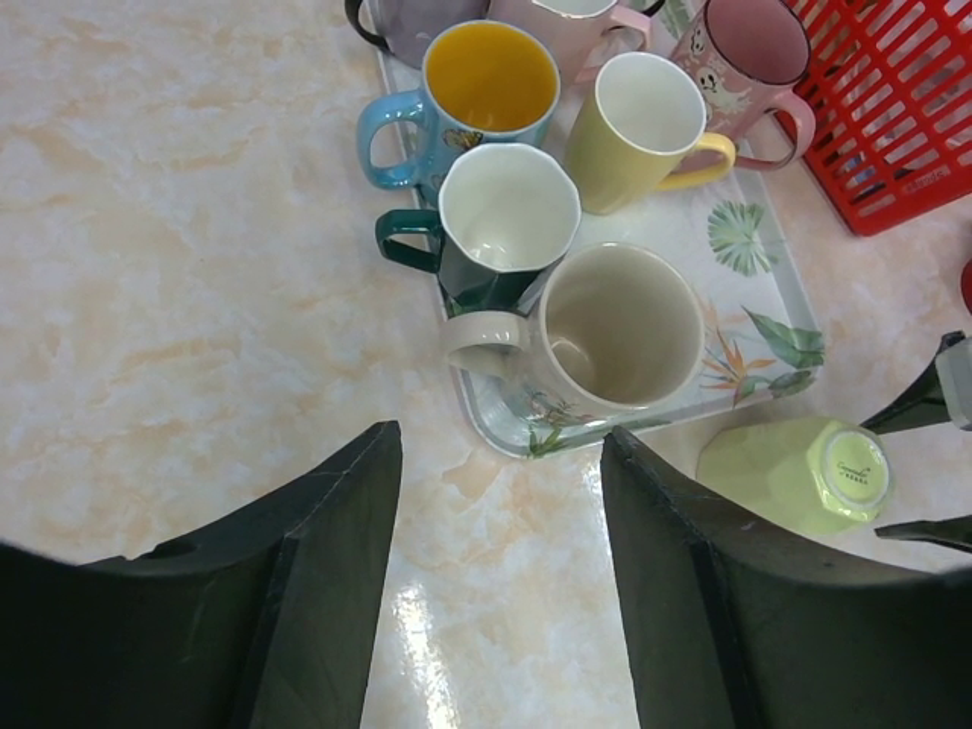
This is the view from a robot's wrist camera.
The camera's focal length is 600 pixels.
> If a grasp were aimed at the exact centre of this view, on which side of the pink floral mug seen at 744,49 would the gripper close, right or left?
Left
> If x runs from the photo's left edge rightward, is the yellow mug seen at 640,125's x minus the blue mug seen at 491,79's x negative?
No
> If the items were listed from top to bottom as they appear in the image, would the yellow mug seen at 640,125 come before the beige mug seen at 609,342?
Yes
